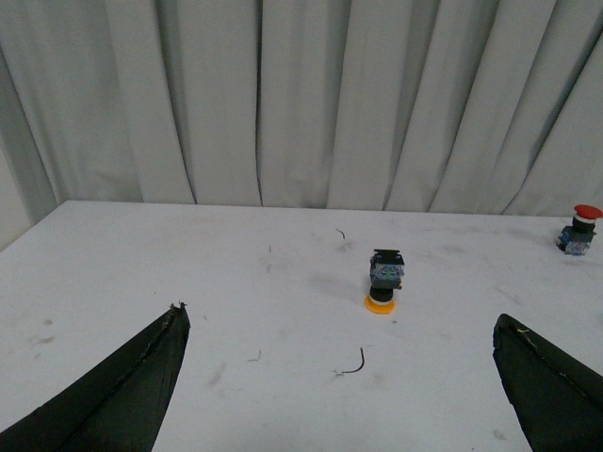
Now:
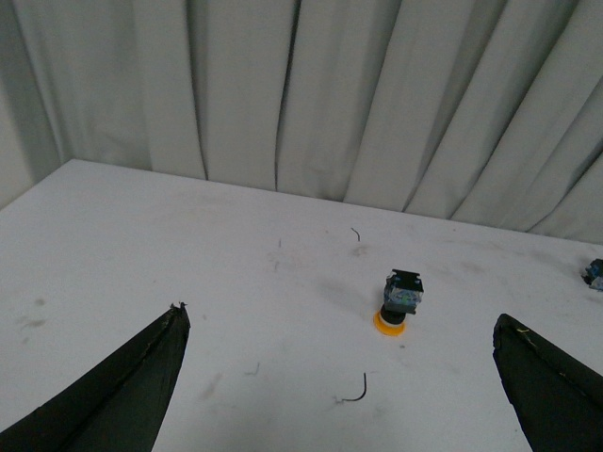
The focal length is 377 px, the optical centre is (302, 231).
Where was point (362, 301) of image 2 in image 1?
[352, 289]
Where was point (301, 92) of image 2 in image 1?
[272, 109]
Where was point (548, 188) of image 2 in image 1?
[511, 169]
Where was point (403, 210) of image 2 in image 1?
[383, 209]
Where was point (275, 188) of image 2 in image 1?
[261, 204]
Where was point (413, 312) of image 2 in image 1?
[399, 287]
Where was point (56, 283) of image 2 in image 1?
[61, 305]
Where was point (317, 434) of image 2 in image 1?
[322, 403]
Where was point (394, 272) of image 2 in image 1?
[375, 252]
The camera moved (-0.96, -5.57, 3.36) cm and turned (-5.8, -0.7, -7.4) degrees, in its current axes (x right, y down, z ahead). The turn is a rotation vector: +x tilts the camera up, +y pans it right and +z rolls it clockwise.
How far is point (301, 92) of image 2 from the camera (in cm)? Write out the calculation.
In image 1: (272, 109)
Lens distortion: small
Without the rotation = (272, 109) rotated by (5.8, 0.7, 7.4) degrees = (295, 63)
Disparity in y = 63 − 92 = -29 px
Pixels from centre = 63 − 231 = -168 px
Depth = (focal length × move down − pixels from centre × move ahead) / disparity = (377 × (-5.57) − (-168) × 3.36) / (-29) = (-2099.89 − (-564.48)) / (-29) = -1535.41 / (-29) = 52.9 cm
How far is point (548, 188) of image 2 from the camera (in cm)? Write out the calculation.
In image 1: (511, 169)
Lens distortion: small
Without the rotation = (511, 169) rotated by (5.8, 0.7, 7.4) degrees = (530, 157)
Disparity in y = 157 − 188 = -31 px
Pixels from centre = 157 − 231 = -74 px
Depth = (focal length × move down − pixels from centre × move ahead) / disparity = (377 × (-5.57) − (-74) × 3.36) / (-31) = (-2099.89 − (-248.64)) / (-31) = -1851.25 / (-31) = 59.7 cm
